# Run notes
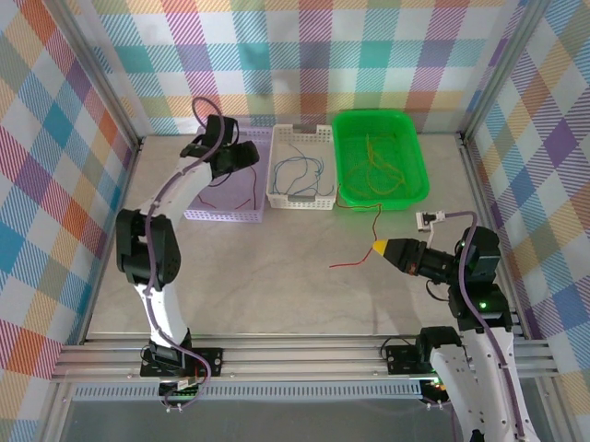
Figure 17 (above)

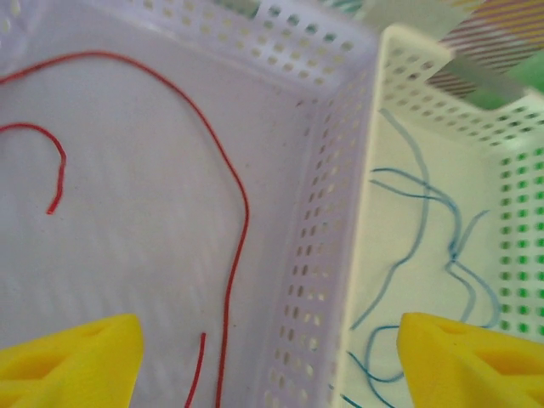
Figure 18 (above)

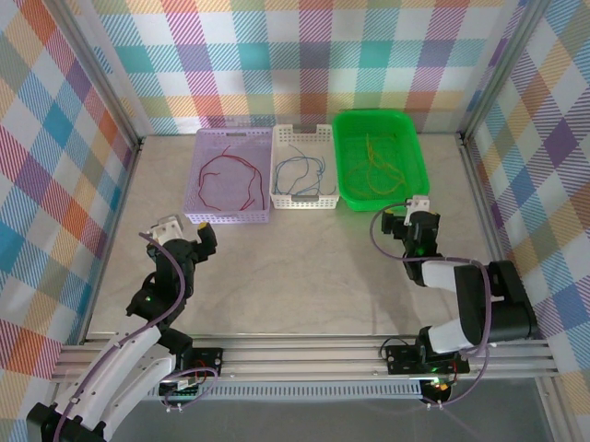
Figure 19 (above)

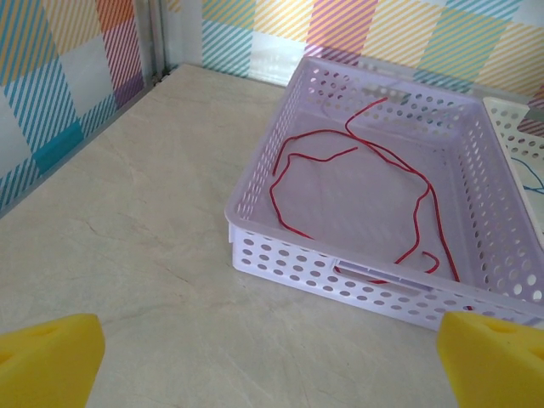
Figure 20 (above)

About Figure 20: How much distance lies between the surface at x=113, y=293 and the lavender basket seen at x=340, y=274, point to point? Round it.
19 cm

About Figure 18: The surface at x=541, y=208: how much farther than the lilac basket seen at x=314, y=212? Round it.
5 cm

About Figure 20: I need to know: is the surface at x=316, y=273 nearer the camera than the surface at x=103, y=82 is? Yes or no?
Yes

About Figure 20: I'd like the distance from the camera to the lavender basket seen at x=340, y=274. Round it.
27 cm

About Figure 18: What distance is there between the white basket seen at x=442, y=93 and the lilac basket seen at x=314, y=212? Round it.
17 cm

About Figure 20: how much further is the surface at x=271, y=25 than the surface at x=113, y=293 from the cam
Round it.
24 cm

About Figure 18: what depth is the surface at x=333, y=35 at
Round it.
25 cm

